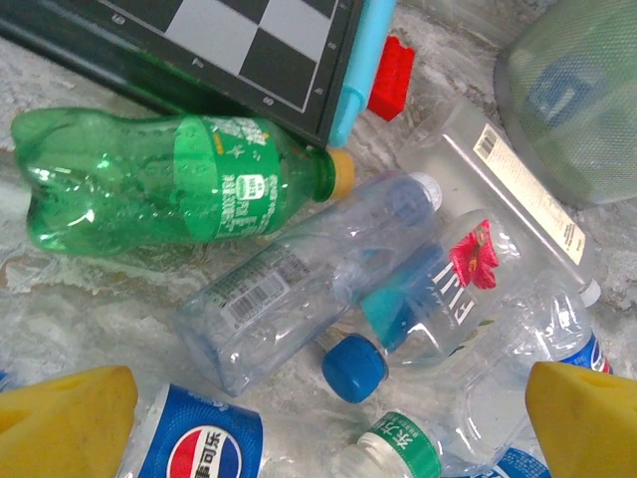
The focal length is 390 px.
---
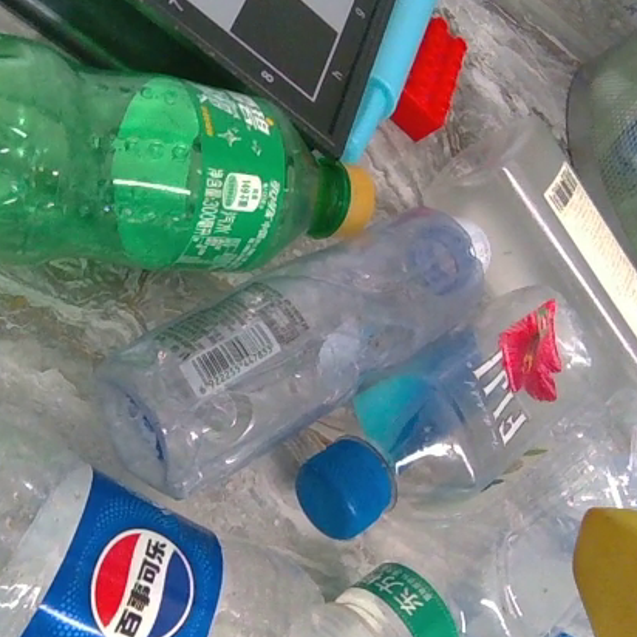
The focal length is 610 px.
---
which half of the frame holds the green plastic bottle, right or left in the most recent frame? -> Left
